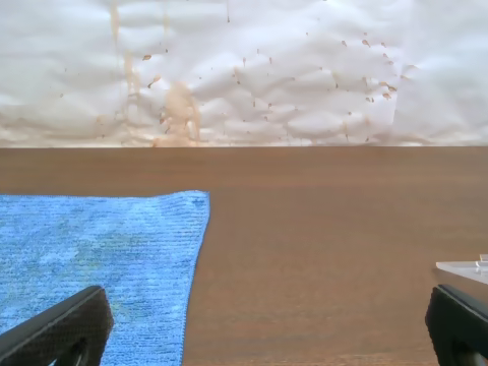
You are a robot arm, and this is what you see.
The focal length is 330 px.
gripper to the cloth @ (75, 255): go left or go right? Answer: Hmm, left.
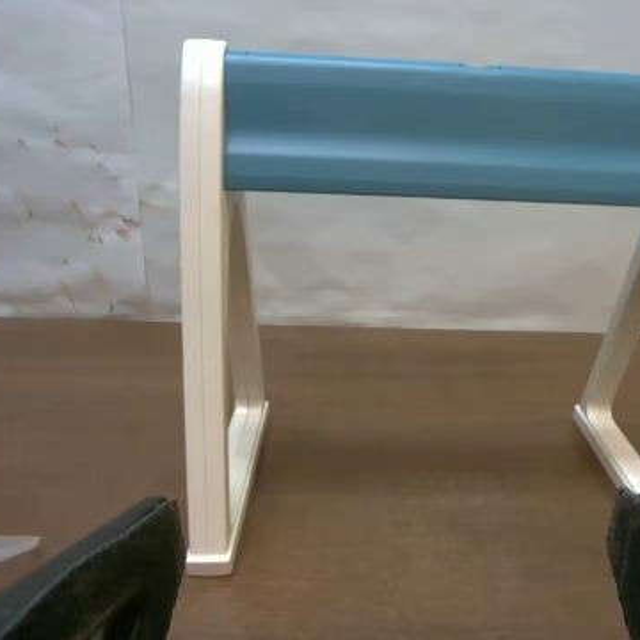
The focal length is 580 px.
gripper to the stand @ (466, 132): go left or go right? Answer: Hmm, right.
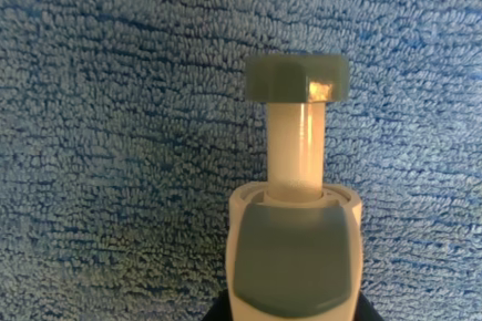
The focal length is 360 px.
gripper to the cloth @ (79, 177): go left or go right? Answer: Hmm, left.
